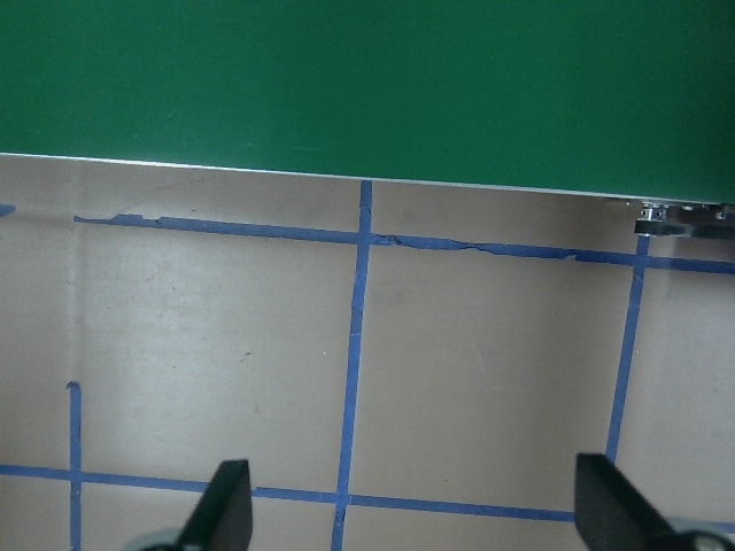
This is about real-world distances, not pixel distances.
Prompt: What is the direct line distance between the spot at column 439, row 342 and the spot at column 592, row 443? No need to be exact.
Response: Approximately 7 inches.

Prompt: What is the direct line distance between the spot at column 481, row 387 and the spot at column 579, row 230? No need to be exact.
Response: Approximately 6 inches.

Prompt: What is the direct line distance between the spot at column 319, row 466 and the spot at column 489, row 131? No need to be exact.
Response: Approximately 13 inches.

Prompt: Depth estimate for the spot at column 481, row 387, please. No need to be exact.
Response: 19 inches.

